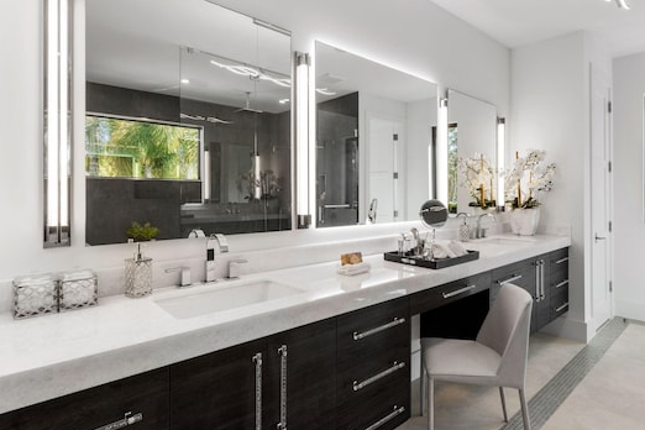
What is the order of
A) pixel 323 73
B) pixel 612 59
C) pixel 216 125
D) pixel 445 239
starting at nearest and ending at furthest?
1. pixel 216 125
2. pixel 323 73
3. pixel 445 239
4. pixel 612 59

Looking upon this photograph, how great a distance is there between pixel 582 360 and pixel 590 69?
259cm

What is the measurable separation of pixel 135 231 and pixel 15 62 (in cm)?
71

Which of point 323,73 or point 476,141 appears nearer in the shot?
point 323,73

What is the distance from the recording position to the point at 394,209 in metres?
2.80

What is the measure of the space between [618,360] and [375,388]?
258 centimetres

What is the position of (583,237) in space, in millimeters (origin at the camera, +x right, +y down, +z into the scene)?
(2374, 206, 3473)

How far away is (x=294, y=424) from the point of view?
57.5 inches

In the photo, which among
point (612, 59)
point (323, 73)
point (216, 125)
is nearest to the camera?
point (216, 125)

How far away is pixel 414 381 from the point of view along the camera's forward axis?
111 inches

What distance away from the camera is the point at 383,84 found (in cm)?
265

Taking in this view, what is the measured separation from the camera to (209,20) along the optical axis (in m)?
1.84

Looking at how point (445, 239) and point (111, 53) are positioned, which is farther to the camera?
point (445, 239)

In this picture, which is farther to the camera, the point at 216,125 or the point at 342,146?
the point at 342,146

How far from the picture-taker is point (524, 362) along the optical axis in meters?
1.83

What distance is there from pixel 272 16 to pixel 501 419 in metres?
2.61

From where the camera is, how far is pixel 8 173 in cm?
142

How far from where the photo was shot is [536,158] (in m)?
3.60

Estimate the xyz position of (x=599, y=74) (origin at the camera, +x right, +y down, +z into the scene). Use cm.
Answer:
(274, -139, 369)

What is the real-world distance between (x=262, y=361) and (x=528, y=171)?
334 centimetres

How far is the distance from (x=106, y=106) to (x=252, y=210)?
0.77 meters

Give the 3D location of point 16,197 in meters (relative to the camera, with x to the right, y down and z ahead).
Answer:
(-1.05, -0.07, 1.45)

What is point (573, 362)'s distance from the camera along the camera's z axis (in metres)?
3.08
